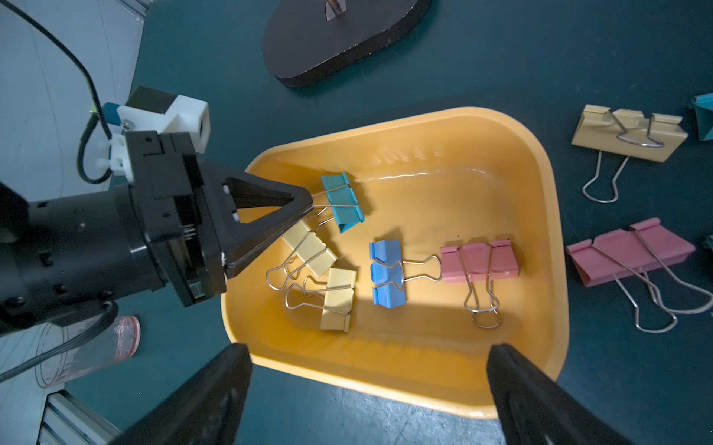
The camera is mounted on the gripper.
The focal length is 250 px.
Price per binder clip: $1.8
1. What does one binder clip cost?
One binder clip costs $1.8.
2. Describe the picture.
A black robot gripper reaches into a yellow-orange tray holding several colourful binder clips, with more clips lying on the dark surface to the right.
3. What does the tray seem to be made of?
Smooth, shiny plastic
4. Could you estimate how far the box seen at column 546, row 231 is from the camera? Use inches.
5.4
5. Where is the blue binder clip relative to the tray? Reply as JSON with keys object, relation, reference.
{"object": "blue binder clip", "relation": "in", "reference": "tray"}
